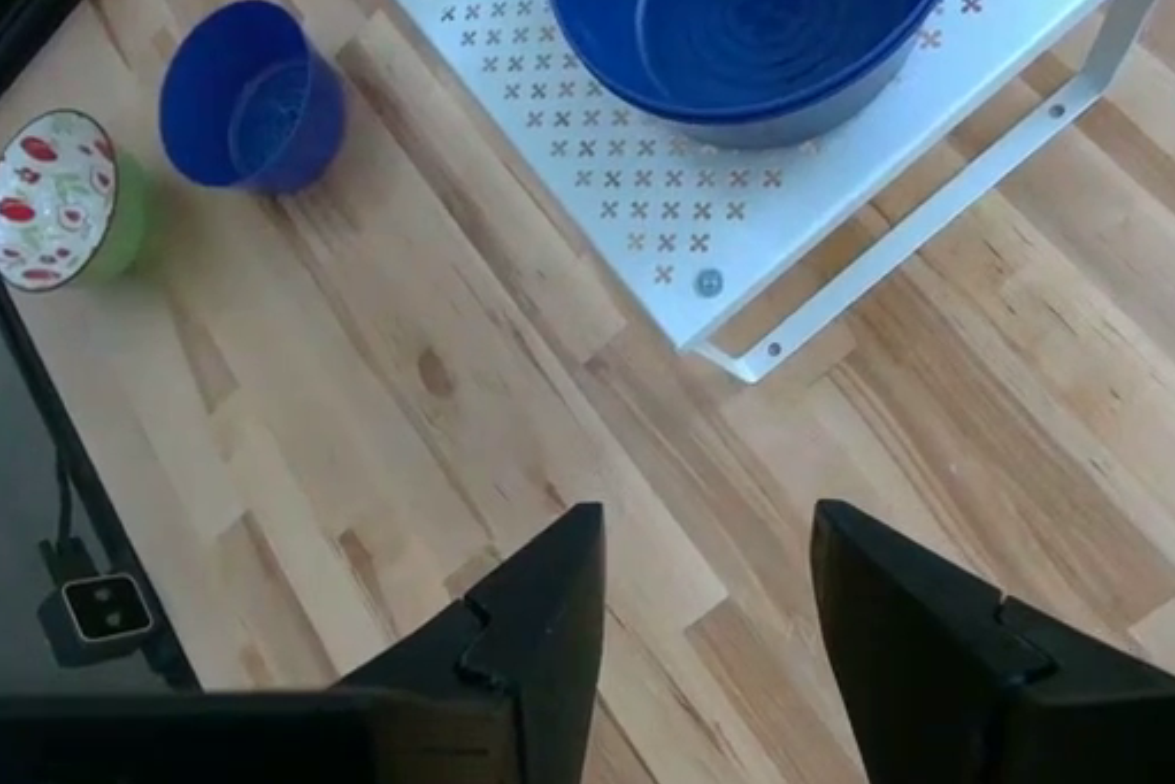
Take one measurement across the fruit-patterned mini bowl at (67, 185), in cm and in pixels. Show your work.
Actual size ≈ 11.5 cm
Edges: (65, 111), (65, 283)
Size in the image = 283 − 111 = 172 px
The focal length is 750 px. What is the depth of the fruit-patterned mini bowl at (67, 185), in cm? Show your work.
Distance = focal length × actual size / size in the image = 750 × 11.5 / 172 = 50.1 cm
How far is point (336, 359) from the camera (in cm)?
46.4
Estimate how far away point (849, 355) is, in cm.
36.5
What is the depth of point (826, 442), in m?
0.365
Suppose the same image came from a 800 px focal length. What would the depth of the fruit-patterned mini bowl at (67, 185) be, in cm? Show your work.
Distance = focal length × actual size / size in the image = 800 × 11.5 / 172 = 53.5 cm
